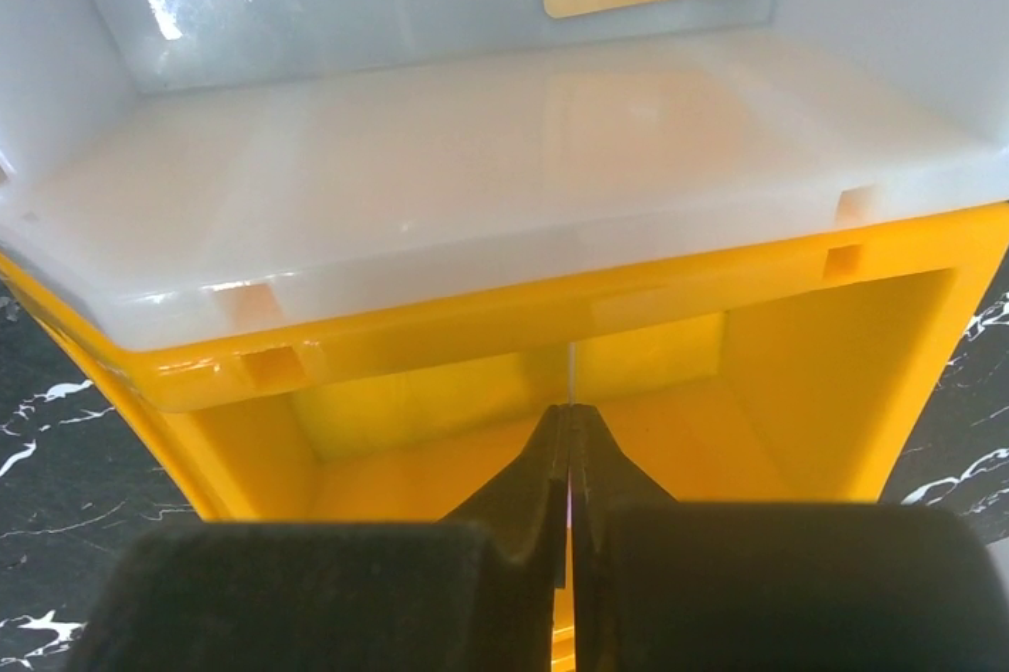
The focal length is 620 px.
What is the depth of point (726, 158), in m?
0.095
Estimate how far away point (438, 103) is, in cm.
11.9
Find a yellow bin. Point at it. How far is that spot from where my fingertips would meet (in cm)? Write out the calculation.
Where the fingertips would meet: pixel (571, 416), depth ≈ 14.9 cm
Yellow bin: pixel (756, 355), depth ≈ 19.5 cm
Forward = object depth - fingertip depth = 19.5 - 14.9 = 4.6 cm
Right of the fingertips ≈ 5.8 cm
Down from the fingertips ≈ -1.3 cm
Distance = sqrt(forward^2 + right^2 + down^2) = sqrt(4.6^2 + 5.8^2 + (-1.3)^2) = 7.5 cm
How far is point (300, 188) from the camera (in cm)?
9.3
